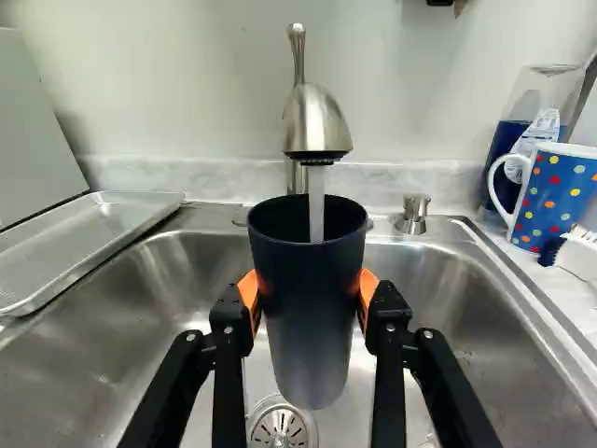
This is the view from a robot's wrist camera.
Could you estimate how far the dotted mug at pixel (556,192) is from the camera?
The camera is separated from the dotted mug at pixel (556,192) by 27.8 centimeters.
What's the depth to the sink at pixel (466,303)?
The estimated depth of the sink at pixel (466,303) from the camera is 32.1 centimeters.
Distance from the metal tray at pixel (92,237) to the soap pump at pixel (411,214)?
A straight line from the soap pump at pixel (411,214) to the metal tray at pixel (92,237) would be 55.8 centimeters long.
